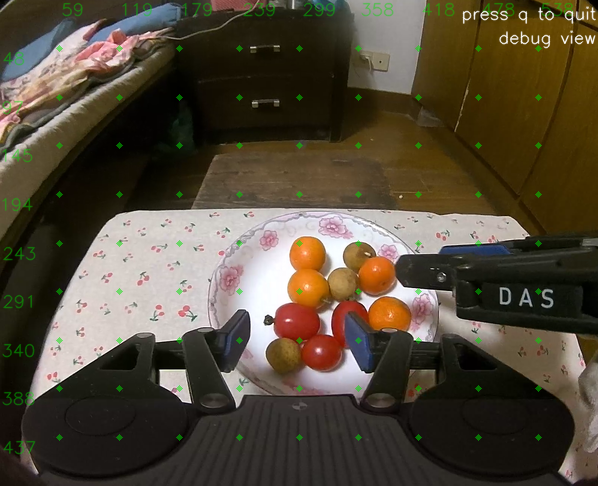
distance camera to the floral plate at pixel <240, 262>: 25 cm
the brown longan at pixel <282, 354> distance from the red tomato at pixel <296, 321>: 3 cm
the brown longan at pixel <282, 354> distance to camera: 18 cm
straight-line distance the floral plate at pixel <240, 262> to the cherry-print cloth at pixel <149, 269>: 10 cm
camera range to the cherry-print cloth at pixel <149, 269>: 26 cm
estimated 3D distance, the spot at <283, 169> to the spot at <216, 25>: 64 cm
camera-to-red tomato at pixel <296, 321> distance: 20 cm
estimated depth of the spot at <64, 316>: 21 cm
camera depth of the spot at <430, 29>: 88 cm
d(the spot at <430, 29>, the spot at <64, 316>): 149 cm
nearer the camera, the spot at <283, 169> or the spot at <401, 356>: The spot at <401, 356>
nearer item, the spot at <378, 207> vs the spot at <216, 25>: The spot at <378, 207>
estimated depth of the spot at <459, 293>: 9 cm
